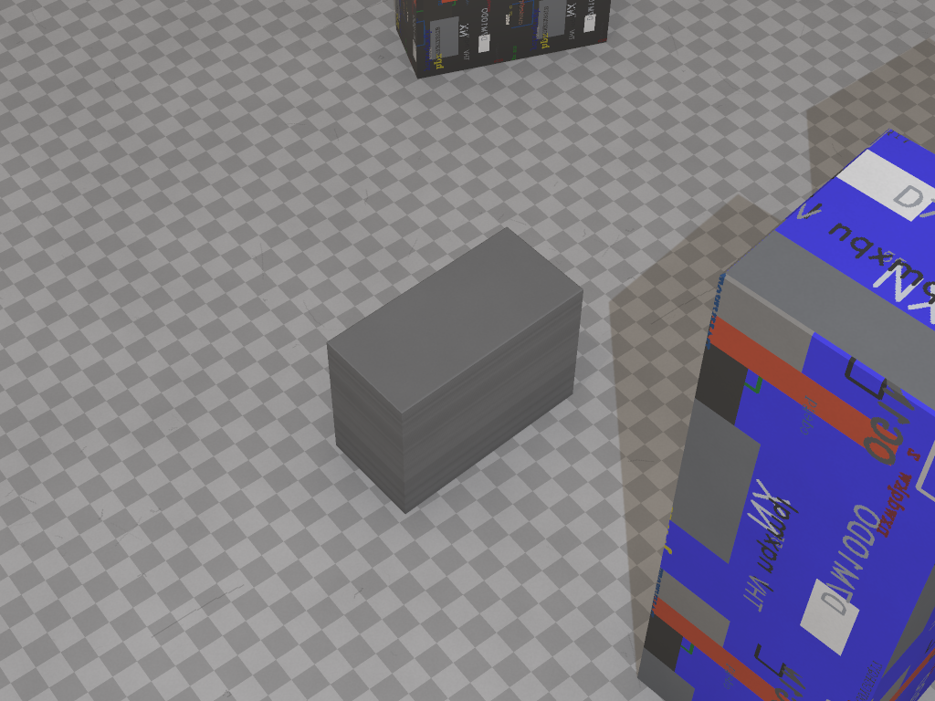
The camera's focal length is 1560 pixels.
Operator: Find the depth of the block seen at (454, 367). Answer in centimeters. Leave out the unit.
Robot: 53.1
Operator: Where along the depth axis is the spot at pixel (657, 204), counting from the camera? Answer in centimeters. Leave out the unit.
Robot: 66.7
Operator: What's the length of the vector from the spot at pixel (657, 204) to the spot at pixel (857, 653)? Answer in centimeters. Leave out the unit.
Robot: 28.8
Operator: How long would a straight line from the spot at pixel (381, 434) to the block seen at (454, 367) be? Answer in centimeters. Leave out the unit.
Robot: 3.7
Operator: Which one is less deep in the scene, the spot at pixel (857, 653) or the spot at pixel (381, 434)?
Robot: spot at pixel (857, 653)
